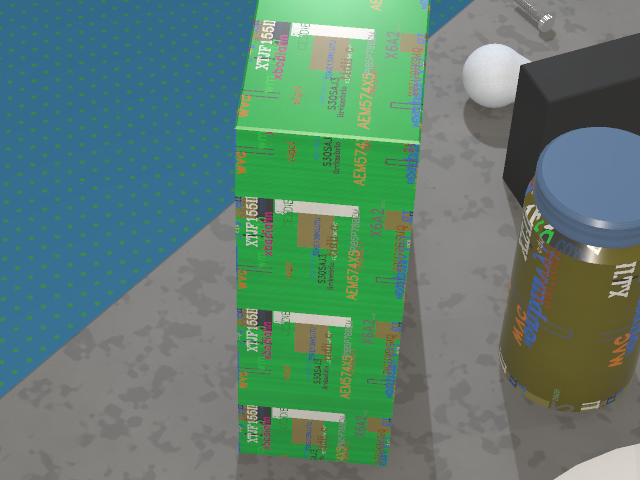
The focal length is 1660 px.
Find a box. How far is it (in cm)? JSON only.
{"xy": [325, 222], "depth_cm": 59.8}
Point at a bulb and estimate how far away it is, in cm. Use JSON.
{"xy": [492, 75], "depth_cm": 83.6}
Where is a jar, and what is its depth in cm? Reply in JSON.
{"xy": [577, 274], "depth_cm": 65.9}
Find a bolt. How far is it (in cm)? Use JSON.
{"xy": [543, 20], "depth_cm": 89.5}
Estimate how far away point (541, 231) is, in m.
0.661
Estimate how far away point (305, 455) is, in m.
0.709
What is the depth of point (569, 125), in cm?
77.0
